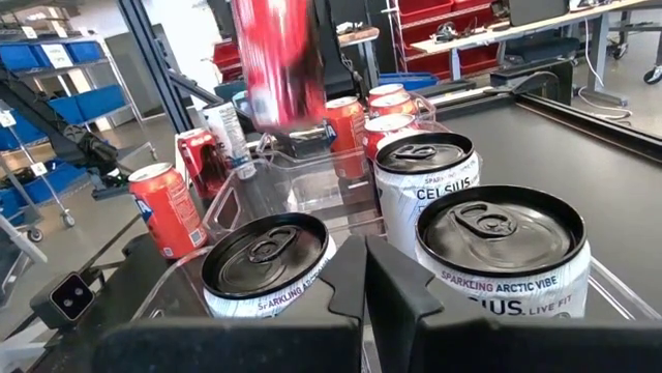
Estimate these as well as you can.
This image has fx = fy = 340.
Quick sanity check: the spot at pixel (471, 182) more than 96 mm out from the camera? Yes or no?

Yes

Checking: how far is the spot at pixel (72, 183) from my camera right now, in millimeters? Number only.

3778

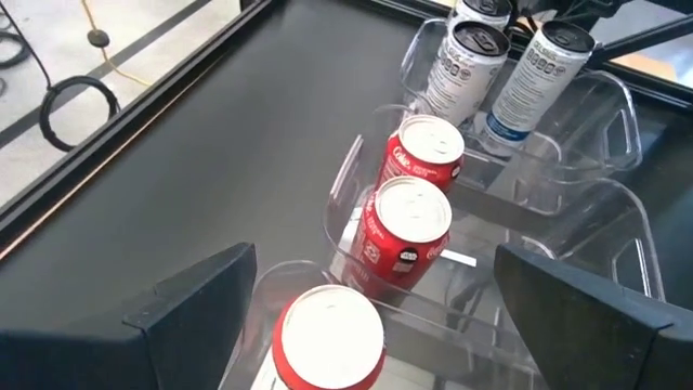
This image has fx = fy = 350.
Quick sanity check: the spot at pixel (286, 30) more than 200 mm out from the camera? Yes or no?

Yes

Checking: how far is the spot at pixel (230, 257) from my camera right now, in millimeters? Number only.

90

